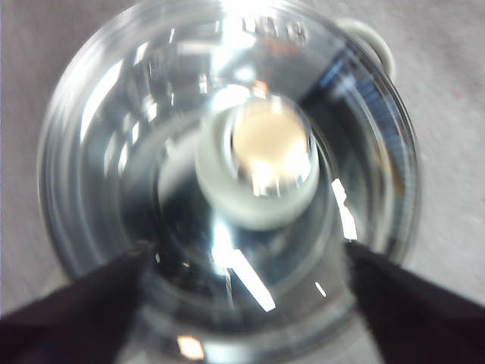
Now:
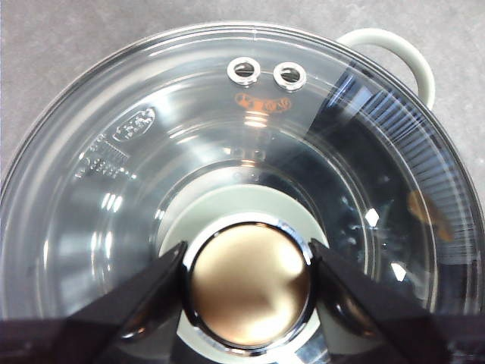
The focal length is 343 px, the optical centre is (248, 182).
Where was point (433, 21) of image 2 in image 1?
[395, 43]
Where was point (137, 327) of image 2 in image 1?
on the gripper
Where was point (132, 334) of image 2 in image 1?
on the gripper
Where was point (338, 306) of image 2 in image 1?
on the gripper
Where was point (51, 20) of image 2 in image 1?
out of view
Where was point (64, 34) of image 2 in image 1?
out of view
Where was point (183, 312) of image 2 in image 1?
on the gripper
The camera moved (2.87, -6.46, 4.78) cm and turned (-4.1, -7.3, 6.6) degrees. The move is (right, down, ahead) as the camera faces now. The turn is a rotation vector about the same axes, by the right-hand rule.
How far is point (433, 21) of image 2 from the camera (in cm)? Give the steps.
Same point in image 1: (395, 43)
Lens distortion: small
With the camera's turn undone = (395, 43) rotated by (4.1, 7.3, -6.6) degrees = (436, -17)
Disparity in y = -17 − 21 = -38 px
Pixels from centre = -17 − 182 = -199 px
Depth = (focal length × move down − pixels from centre × move ahead) / disparity = (343 × (-6.46) − (-199) × 4.78) / (-38) = (-2215.78 − (-951.22)) / (-38) = -1264.56 / (-38) = 33.3 cm
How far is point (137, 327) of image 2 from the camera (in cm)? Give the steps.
Same point in image 1: it moves with the camera, so can't triangulate
Depth ≈ 6.0 cm
